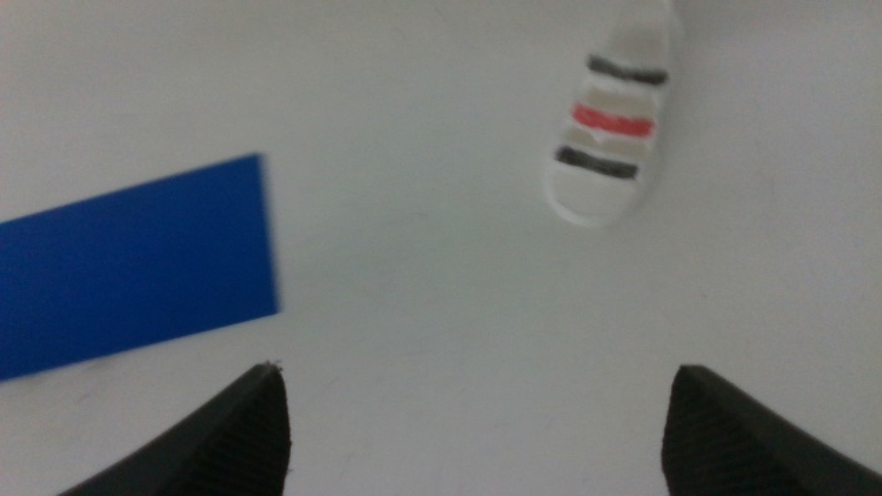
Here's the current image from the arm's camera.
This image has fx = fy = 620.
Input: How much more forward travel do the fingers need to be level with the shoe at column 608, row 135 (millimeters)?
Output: About 201 millimeters.
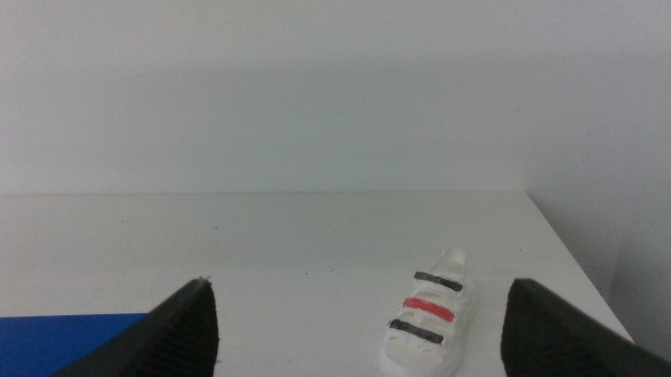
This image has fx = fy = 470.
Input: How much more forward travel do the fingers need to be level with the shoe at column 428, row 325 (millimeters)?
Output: About 183 millimeters.
